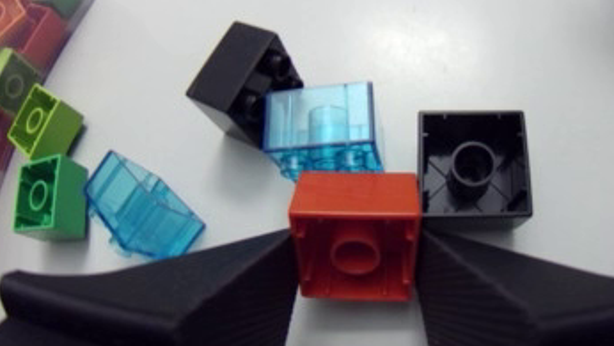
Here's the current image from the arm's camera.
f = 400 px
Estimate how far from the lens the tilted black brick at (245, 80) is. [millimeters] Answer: 122 mm
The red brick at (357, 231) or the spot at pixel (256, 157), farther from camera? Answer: the spot at pixel (256, 157)
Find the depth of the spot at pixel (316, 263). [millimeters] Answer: 108 mm
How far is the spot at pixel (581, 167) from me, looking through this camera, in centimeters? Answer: 11 cm
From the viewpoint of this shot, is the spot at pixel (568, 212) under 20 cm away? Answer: yes
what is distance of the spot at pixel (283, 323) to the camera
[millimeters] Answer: 91 mm
